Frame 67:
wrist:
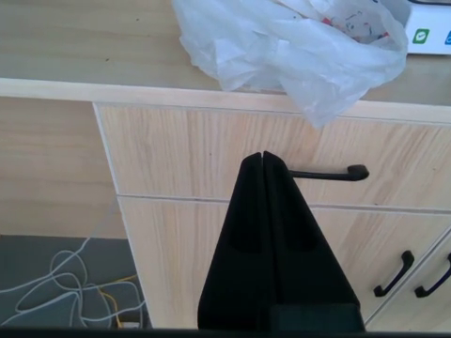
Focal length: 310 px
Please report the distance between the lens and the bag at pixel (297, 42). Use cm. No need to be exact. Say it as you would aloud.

Twenty centimetres.

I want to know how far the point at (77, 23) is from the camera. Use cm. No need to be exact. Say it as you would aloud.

Thirty-eight centimetres.

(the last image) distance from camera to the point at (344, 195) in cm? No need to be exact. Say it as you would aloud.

Thirty-five centimetres.

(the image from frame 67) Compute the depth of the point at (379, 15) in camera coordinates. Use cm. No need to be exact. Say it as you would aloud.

Thirty centimetres.

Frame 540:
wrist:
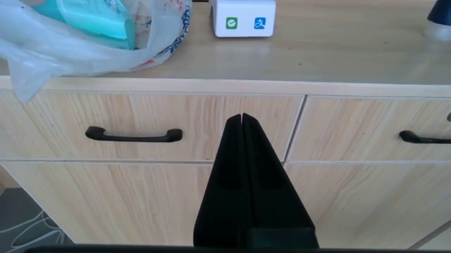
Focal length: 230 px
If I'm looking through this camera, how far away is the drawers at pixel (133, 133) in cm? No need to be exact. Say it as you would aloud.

Thirty centimetres.

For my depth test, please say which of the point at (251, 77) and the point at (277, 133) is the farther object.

The point at (277, 133).

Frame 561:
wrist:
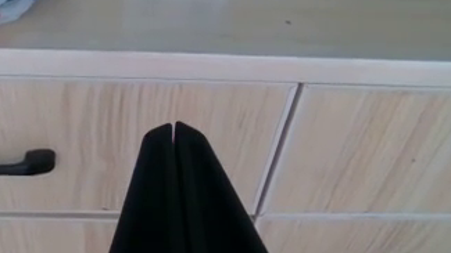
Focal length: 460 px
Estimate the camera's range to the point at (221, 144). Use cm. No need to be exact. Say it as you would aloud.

Thirty centimetres.

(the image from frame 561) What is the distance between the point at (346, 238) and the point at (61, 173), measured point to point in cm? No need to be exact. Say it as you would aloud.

Twenty-four centimetres.

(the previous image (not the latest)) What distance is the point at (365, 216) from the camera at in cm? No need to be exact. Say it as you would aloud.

Forty-nine centimetres.

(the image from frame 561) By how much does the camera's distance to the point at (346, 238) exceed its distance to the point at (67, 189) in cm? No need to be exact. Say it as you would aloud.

Nine centimetres.

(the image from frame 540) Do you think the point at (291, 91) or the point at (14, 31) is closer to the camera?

The point at (14, 31).

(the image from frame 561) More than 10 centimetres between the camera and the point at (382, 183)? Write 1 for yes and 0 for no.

1

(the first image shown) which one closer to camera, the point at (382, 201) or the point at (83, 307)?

The point at (382, 201).

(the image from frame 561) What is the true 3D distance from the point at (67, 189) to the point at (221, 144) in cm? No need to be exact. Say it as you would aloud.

Eleven centimetres.

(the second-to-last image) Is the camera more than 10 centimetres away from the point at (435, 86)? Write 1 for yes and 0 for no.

1

